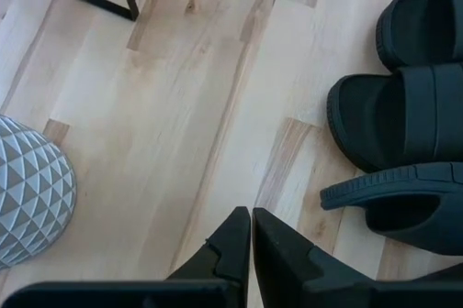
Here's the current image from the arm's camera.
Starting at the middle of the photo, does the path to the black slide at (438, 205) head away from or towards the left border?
Away from
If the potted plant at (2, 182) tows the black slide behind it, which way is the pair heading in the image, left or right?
Left
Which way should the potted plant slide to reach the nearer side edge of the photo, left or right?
Left
